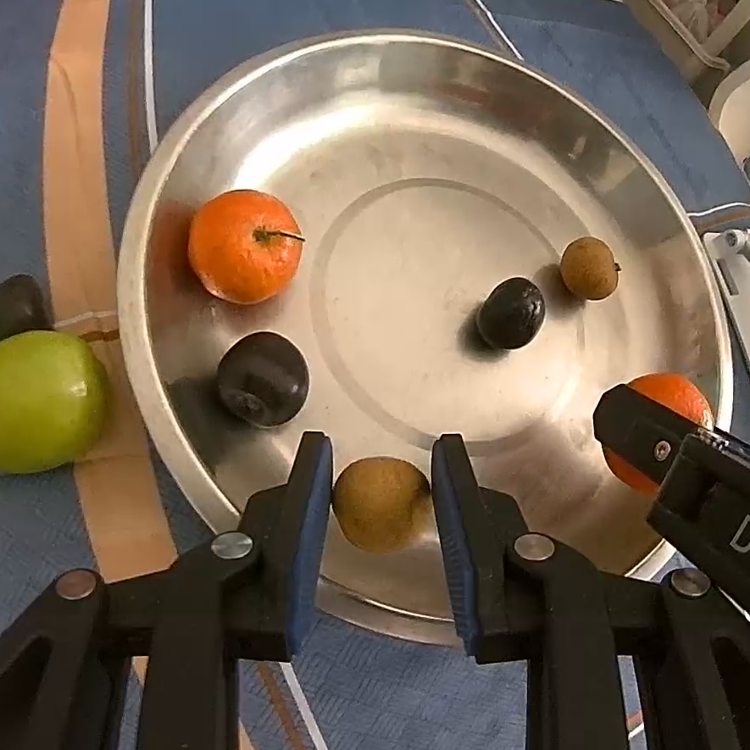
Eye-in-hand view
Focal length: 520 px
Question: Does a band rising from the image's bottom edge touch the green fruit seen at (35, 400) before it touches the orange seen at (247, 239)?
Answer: yes

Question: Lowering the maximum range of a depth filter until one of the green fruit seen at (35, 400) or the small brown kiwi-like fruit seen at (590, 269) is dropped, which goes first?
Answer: the small brown kiwi-like fruit

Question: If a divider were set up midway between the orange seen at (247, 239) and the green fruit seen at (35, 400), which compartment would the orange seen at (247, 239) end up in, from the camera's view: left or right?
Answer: right

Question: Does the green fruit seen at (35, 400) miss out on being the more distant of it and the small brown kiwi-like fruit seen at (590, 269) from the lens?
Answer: yes

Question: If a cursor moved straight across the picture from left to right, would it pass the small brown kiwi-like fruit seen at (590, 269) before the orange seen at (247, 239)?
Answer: no

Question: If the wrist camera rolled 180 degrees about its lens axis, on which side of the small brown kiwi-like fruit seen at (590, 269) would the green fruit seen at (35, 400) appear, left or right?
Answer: right

